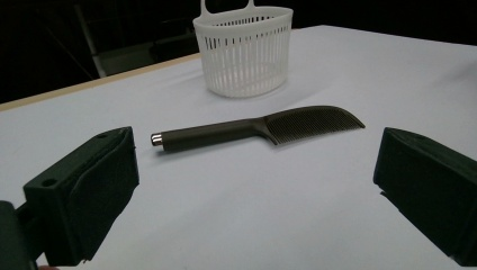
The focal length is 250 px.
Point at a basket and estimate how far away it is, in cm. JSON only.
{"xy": [243, 50], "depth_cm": 28.6}
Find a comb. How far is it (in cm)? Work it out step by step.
Position in the image: (255, 129)
Opposite edges: (163, 148), (353, 115)
Size in the image = sqrt((353 - 163)^2 + (148 - 115)^2) = 193 px
Physical size: about 20.8 cm
Distance = focal length * physical size / size in the image = 250 * 20.8 / 193 = 26.9 cm
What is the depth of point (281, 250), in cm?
15.1
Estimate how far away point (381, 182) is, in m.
0.09
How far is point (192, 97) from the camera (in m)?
0.34
